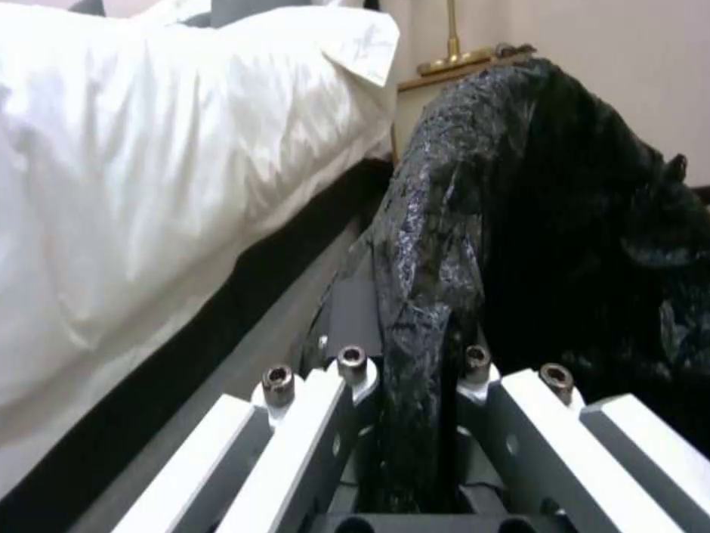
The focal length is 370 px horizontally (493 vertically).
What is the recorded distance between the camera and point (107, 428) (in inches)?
15.03

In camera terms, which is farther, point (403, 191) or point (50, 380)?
point (50, 380)

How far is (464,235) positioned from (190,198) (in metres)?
0.387

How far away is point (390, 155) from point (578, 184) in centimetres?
99.6

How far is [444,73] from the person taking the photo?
3.397 ft

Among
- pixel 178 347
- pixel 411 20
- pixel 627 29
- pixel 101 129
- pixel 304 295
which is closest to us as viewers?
pixel 101 129

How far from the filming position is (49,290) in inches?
11.77

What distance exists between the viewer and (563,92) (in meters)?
0.162

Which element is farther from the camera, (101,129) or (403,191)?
(101,129)

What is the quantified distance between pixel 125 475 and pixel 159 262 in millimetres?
183

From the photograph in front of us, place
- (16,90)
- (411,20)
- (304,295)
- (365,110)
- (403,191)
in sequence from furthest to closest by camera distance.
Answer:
(411,20)
(365,110)
(304,295)
(16,90)
(403,191)

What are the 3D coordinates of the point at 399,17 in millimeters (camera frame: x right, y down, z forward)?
(163, -675, 1332)

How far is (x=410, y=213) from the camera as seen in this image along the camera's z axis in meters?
0.113

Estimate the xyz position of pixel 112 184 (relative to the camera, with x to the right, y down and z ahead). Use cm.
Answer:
(-23.1, -5.9, 35.3)

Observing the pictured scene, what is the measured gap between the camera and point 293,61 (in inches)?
28.16

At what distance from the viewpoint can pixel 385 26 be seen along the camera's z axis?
2.768 feet

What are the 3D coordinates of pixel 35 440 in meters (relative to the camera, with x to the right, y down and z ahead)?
(-0.254, 0.104, 0.296)

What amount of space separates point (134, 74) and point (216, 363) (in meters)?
0.299

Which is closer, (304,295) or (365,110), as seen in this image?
(304,295)

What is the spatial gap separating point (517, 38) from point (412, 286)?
1358 mm

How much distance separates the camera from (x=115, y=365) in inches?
14.34

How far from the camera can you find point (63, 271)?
1.015ft

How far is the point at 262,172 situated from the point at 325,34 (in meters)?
0.432
